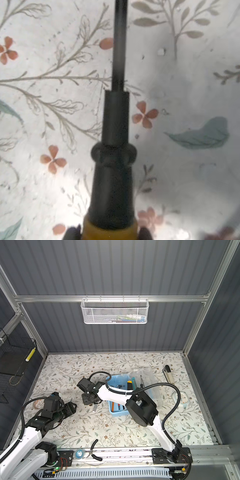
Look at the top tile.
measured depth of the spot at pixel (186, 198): 4.9in
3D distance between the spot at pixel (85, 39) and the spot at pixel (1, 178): 3.5in
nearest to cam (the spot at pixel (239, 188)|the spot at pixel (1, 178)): the spot at pixel (239, 188)
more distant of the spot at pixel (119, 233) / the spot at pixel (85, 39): the spot at pixel (85, 39)
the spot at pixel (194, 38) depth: 4.6in
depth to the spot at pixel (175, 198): 5.0in
